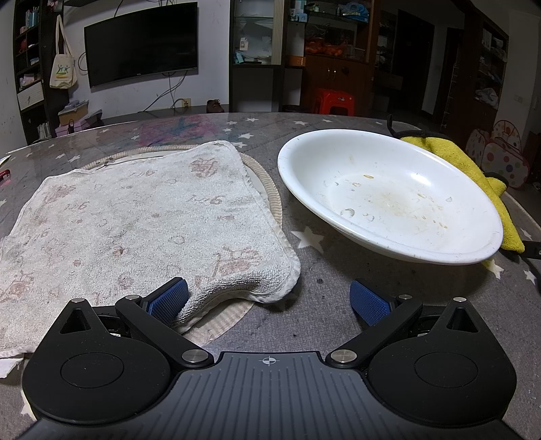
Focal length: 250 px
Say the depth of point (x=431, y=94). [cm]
363.7

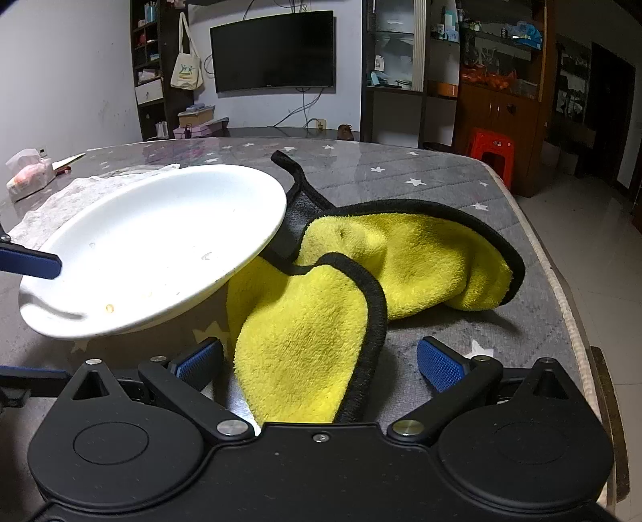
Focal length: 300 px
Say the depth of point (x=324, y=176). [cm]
36.2

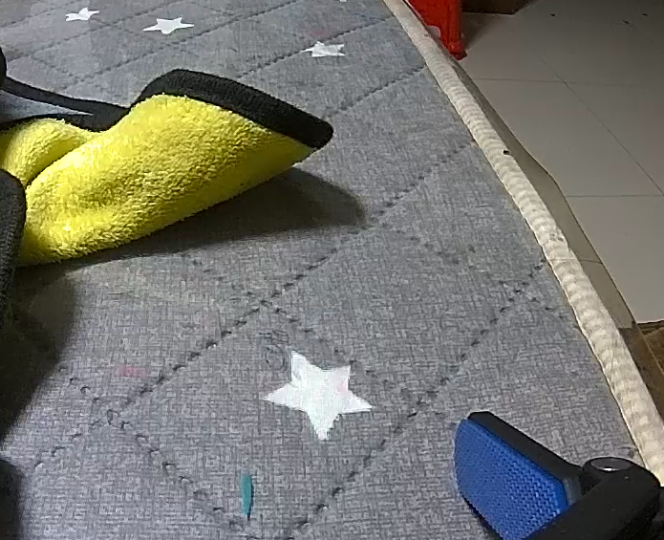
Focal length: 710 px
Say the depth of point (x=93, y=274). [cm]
20.0

